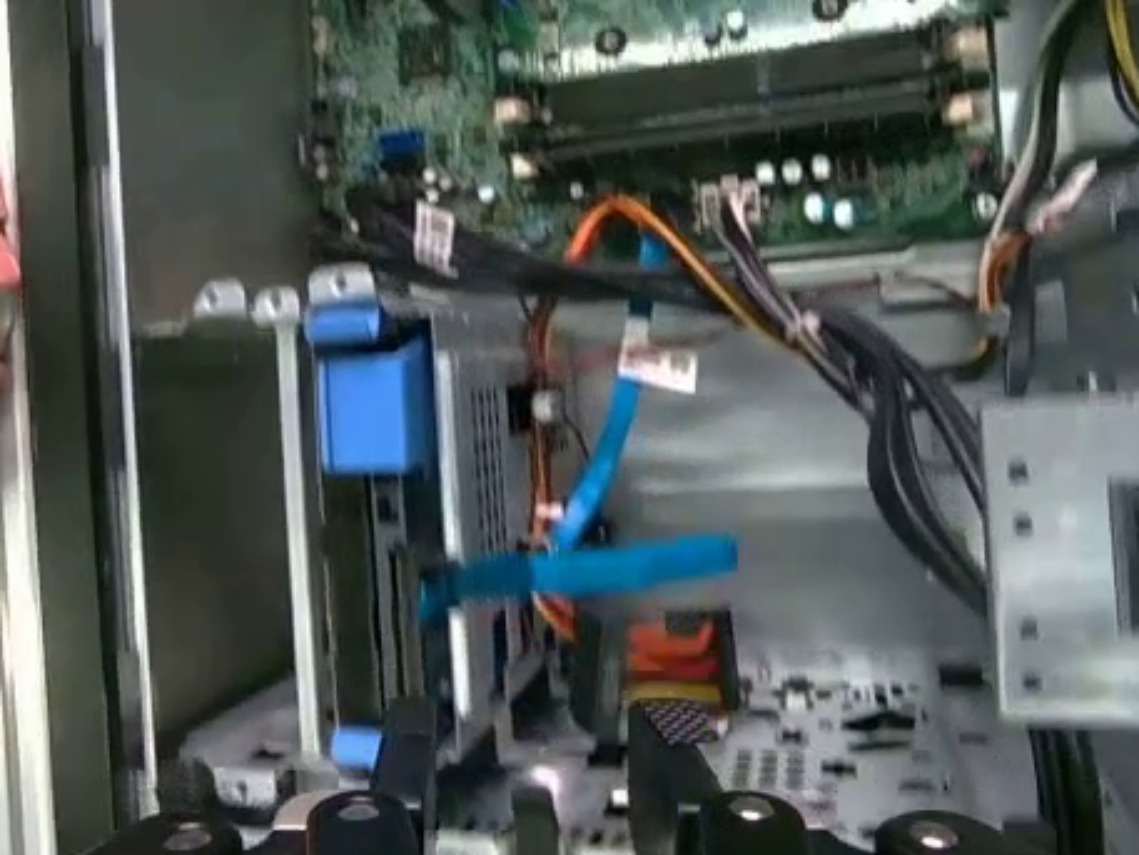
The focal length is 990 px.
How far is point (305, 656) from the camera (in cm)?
24.7
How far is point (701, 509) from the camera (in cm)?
36.8
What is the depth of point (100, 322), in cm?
24.8
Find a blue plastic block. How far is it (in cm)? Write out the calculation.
Position in the image: (375, 395)
Edge pixels: (375, 352), (375, 474)
Span in pixels = 474 − 352 = 122 px
Actual span ≈ 2.9 cm
Distance from the camera = focal length × actual span / span in pixels = 990 × 2.9 / 122 = 23.5 cm
